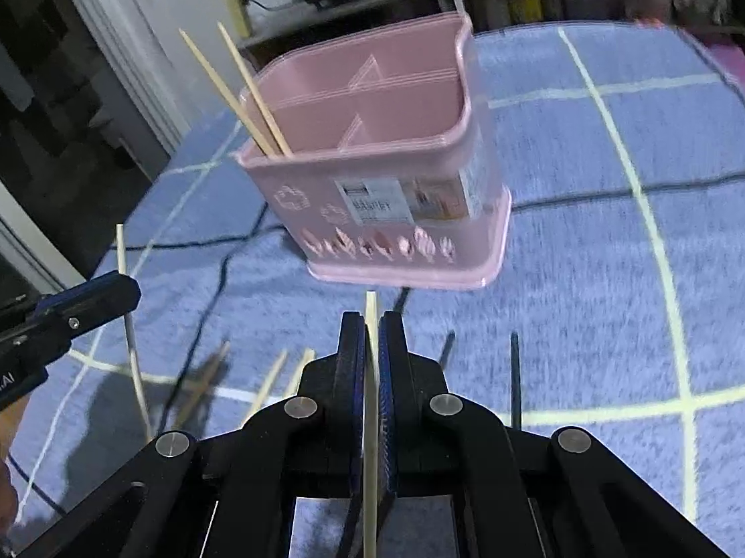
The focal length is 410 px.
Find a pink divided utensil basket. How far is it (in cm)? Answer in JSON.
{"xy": [389, 191], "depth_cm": 22.0}
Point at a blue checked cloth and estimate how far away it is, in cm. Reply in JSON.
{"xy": [691, 308], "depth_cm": 17.5}
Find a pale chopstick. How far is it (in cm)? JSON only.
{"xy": [244, 73], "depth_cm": 25.9}
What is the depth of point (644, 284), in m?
0.200
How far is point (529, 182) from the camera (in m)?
0.297
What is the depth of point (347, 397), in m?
0.083
